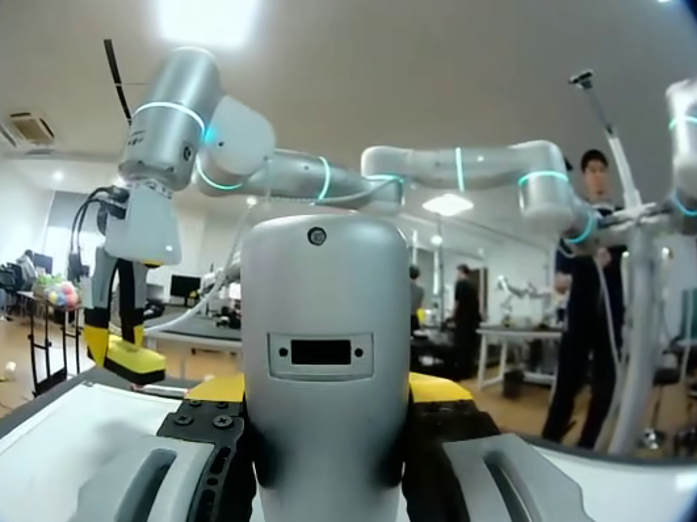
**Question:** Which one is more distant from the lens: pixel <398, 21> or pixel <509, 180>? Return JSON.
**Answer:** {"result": "pixel <398, 21>"}

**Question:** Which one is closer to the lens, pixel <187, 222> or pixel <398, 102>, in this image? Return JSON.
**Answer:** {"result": "pixel <398, 102>"}

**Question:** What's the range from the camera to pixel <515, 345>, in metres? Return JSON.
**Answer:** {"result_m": 3.25}

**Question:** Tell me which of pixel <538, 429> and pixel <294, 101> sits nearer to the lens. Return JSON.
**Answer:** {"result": "pixel <538, 429>"}

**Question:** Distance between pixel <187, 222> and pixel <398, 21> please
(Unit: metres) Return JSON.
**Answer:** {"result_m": 4.35}

